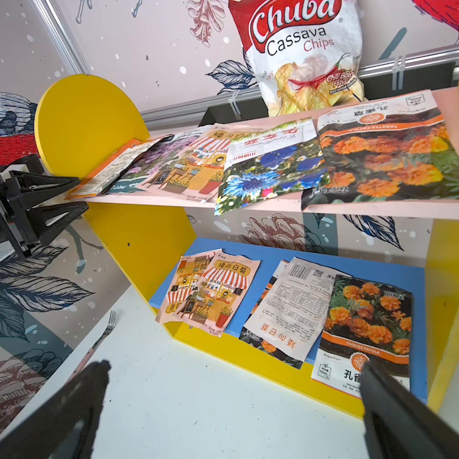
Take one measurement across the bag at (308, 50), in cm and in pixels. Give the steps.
True size ≈ 16.2 cm
Opposite edges: (248, 58), (361, 44)
Size in the image = √((361 - 248)² + (58 - 44)²) = 114 px
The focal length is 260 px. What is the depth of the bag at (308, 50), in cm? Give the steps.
Distance from the camera = focal length · true size / size in the image = 260 · 16.2 / 114 = 36.9 cm
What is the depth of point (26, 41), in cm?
61.8
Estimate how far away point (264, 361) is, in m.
0.53
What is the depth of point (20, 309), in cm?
66.2
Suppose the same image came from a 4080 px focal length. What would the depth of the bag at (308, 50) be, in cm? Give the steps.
Distance from the camera = focal length · true size / size in the image = 4080 · 16.2 / 114 = 579.8 cm
